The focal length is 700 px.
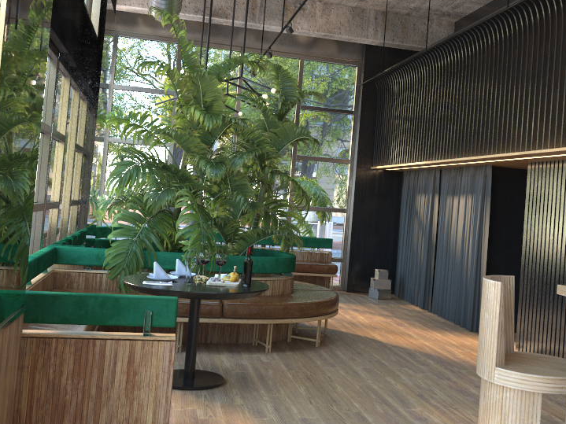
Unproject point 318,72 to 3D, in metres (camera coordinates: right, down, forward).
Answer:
(0.58, -2.29, 11.36)

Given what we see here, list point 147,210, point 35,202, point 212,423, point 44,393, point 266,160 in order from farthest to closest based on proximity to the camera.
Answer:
1. point 266,160
2. point 147,210
3. point 35,202
4. point 212,423
5. point 44,393

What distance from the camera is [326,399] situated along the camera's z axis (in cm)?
516

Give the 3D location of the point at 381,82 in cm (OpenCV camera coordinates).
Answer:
(158, -209, 1109)

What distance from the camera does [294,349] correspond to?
6771 mm

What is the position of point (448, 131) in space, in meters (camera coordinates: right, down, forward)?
(2.01, -0.97, 8.33)

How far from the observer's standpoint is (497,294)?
3305 millimetres

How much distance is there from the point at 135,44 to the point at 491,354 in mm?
8851

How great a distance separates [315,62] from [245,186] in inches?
183

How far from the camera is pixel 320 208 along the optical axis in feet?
37.3

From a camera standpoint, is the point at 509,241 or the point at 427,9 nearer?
the point at 509,241

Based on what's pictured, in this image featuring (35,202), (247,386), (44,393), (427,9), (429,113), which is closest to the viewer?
(44,393)

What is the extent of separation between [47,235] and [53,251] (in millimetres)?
304

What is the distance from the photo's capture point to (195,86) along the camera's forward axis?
7.31 metres

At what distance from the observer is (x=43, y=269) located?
5929mm

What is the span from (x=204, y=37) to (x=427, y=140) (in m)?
4.08

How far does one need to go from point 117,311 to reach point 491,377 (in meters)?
1.98

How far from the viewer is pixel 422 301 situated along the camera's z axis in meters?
9.94

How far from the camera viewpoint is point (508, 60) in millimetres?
6932

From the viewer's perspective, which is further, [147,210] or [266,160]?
[266,160]

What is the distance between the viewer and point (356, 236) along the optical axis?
1132 cm

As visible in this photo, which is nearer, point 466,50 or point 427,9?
point 466,50

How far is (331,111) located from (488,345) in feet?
27.3
